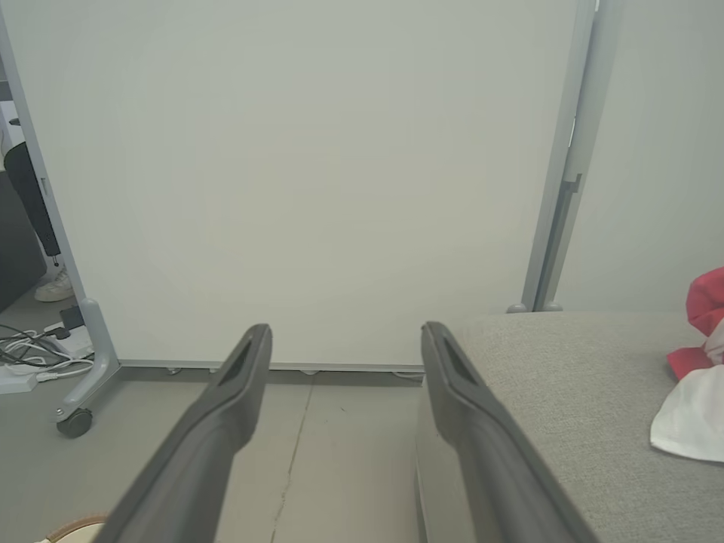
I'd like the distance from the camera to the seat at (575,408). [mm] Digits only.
328

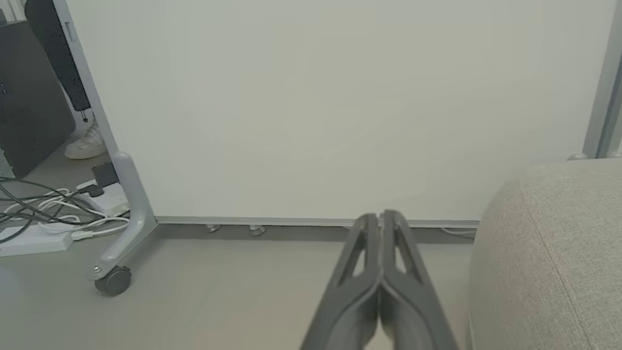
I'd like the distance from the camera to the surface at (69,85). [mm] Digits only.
1540

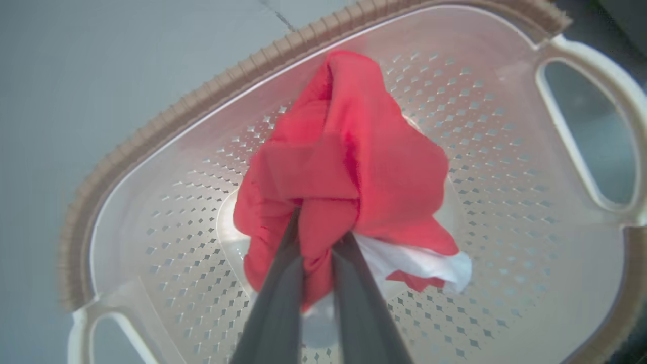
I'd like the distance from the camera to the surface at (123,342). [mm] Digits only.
286

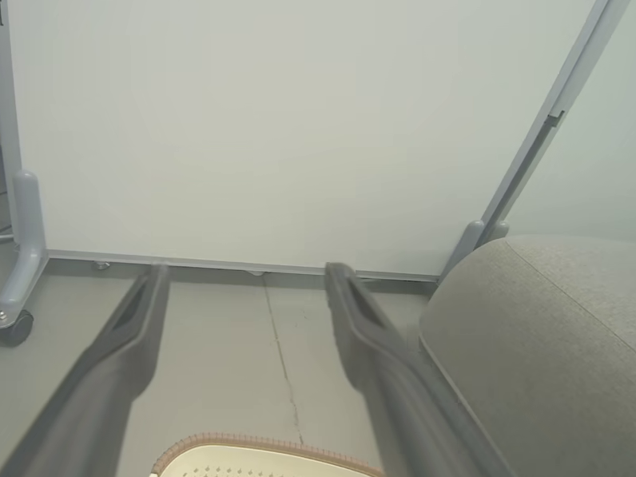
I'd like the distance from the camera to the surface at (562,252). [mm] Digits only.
626

